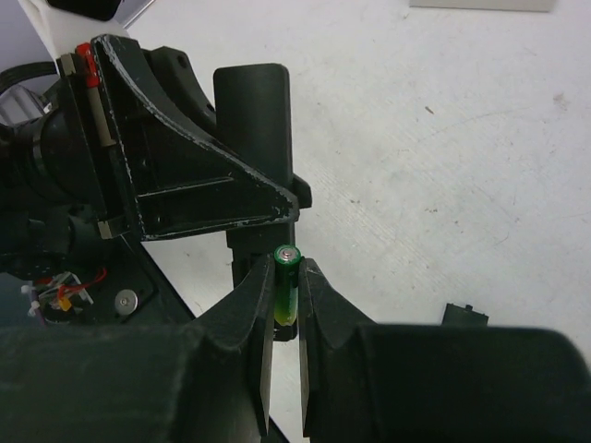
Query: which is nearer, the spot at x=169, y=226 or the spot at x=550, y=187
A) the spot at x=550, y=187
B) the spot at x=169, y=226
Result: B
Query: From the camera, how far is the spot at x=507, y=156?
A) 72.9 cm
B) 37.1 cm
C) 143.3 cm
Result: B
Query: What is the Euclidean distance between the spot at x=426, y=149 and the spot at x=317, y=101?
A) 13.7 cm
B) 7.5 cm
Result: A
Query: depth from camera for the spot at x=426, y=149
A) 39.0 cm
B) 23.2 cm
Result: A
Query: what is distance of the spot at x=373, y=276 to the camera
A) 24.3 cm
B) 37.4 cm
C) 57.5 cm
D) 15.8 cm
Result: B
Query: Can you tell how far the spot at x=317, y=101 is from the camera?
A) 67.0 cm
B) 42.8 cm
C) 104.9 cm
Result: B
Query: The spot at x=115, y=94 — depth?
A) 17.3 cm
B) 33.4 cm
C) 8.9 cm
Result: A
